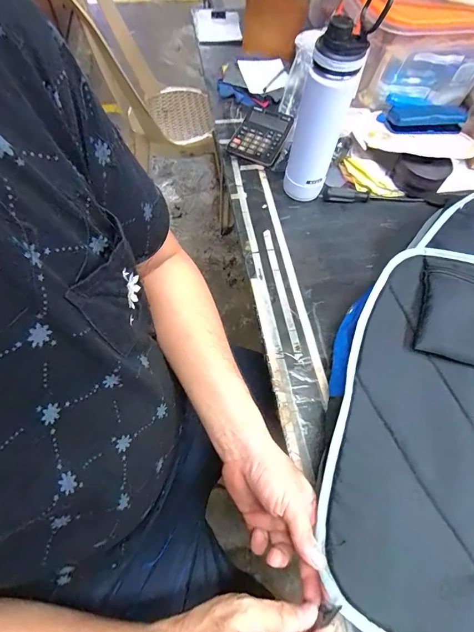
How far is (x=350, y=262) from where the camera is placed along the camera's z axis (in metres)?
0.588

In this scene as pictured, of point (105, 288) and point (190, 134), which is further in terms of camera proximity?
point (190, 134)

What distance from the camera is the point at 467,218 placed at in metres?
0.530

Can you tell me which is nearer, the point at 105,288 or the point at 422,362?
the point at 105,288

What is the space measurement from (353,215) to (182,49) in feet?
8.002

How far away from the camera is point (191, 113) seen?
4.460ft

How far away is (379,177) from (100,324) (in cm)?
62.8

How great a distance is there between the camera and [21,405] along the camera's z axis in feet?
0.762

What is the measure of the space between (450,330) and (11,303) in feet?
1.485

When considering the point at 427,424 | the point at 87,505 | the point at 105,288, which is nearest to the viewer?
the point at 105,288

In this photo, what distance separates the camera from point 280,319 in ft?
1.754

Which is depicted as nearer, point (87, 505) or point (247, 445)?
point (87, 505)

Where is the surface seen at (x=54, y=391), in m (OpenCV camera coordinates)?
(-0.138, 0.057, 0.254)

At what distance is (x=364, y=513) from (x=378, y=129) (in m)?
0.736

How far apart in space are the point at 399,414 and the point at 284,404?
146mm

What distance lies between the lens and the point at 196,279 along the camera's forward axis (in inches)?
16.37

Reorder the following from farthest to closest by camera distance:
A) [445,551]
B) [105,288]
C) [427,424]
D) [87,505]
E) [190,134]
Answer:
[190,134] → [427,424] → [445,551] → [87,505] → [105,288]

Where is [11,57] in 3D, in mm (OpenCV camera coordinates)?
(-126, -144, 188)

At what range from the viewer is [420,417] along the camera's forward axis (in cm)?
39.2

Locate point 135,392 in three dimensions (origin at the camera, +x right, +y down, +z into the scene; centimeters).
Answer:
(-9.6, 7.3, 32.1)

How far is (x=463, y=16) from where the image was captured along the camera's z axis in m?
0.617

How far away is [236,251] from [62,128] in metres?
1.337

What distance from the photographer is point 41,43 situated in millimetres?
205
